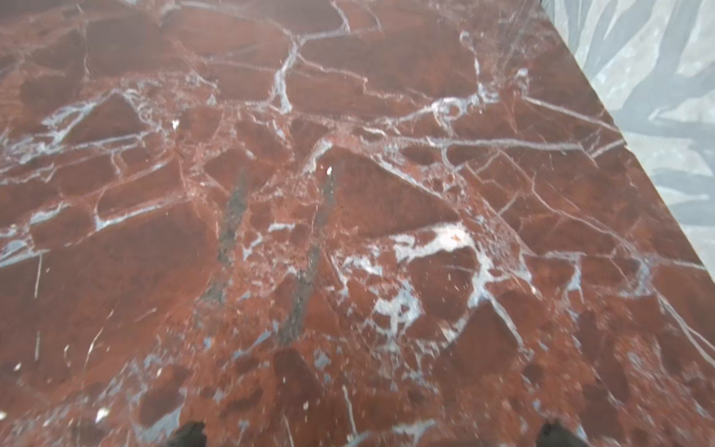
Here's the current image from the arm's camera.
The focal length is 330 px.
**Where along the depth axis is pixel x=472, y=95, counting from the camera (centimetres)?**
27.8

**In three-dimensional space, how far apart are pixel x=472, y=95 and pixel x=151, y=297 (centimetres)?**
26.1

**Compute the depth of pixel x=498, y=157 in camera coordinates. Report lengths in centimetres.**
24.6

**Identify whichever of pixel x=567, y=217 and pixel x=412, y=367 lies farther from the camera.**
pixel x=567, y=217

